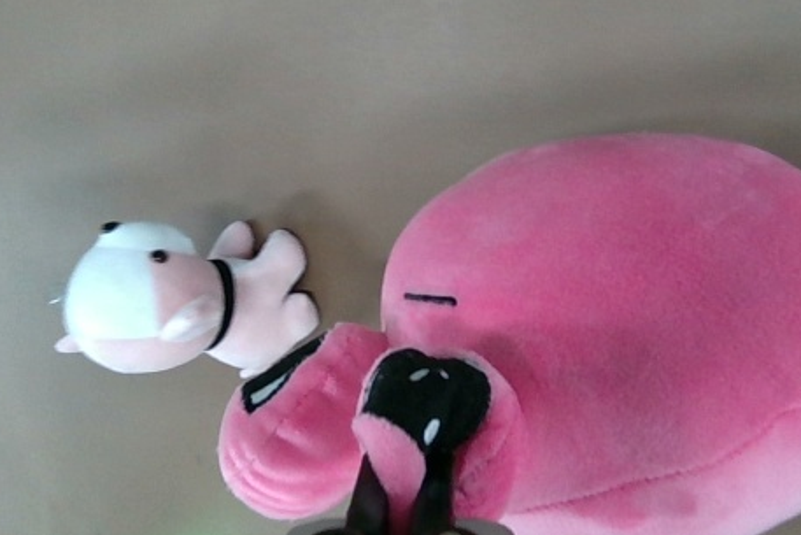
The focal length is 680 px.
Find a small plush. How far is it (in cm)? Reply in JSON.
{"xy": [151, 304], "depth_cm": 46.3}
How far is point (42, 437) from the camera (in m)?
1.00
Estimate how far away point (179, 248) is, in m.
0.49
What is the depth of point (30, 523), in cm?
114.1
